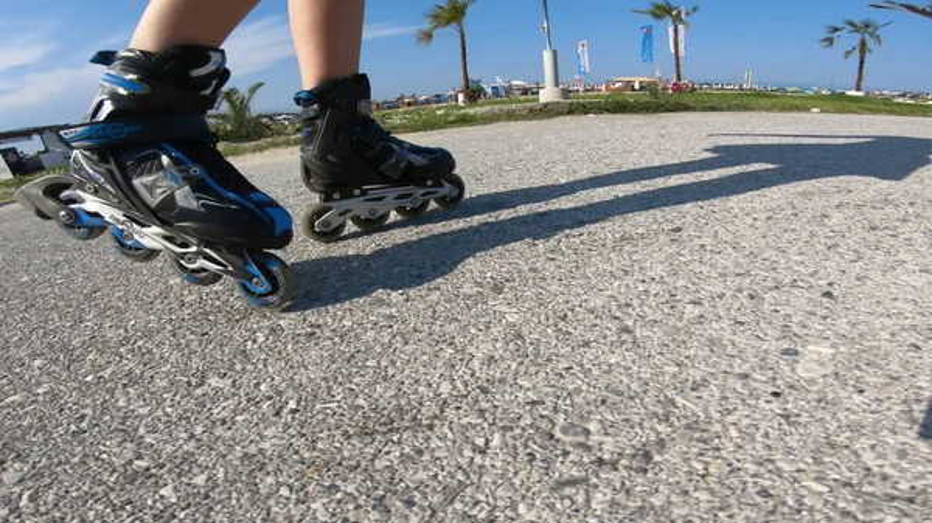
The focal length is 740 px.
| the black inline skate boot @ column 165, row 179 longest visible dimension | 39 centimeters |
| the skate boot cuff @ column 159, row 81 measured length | 16 centimeters |
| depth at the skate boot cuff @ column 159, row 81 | 92 centimeters |
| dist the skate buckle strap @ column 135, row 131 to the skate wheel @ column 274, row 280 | 26 centimeters |
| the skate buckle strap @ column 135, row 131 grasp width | 4 centimeters |
